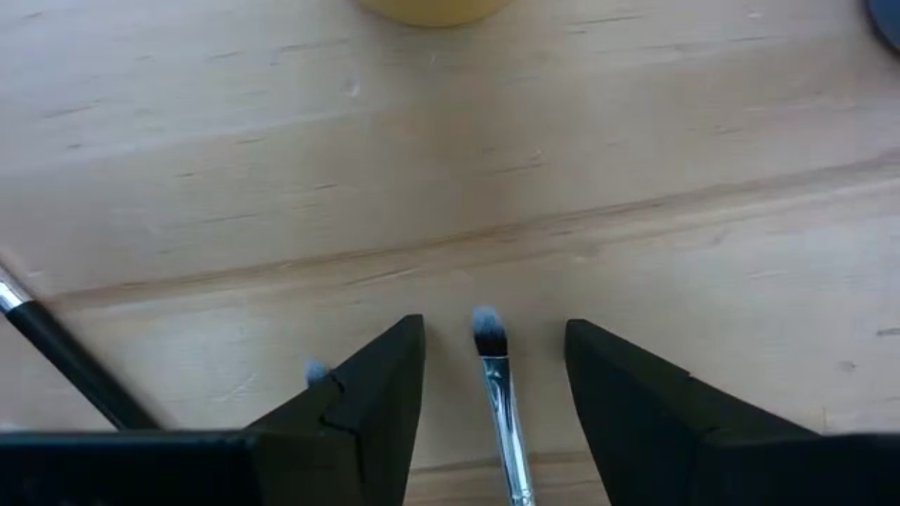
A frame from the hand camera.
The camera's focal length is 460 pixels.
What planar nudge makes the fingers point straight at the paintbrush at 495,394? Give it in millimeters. 0 millimeters left, 11 millimeters down
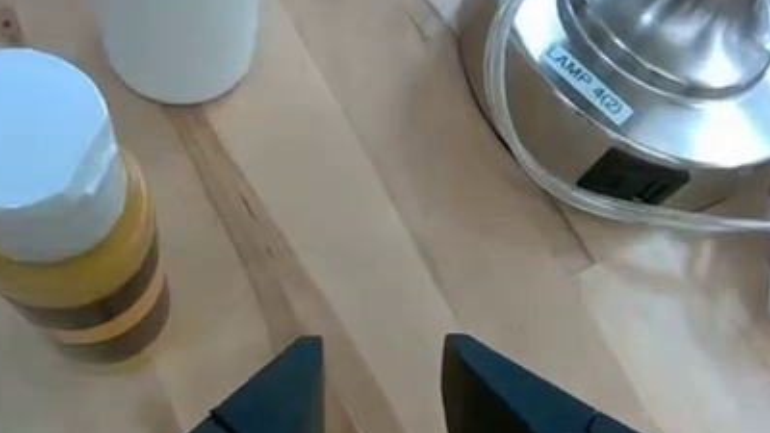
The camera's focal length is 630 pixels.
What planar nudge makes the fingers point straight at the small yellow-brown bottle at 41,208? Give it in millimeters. 52 millimeters left, 32 millimeters up
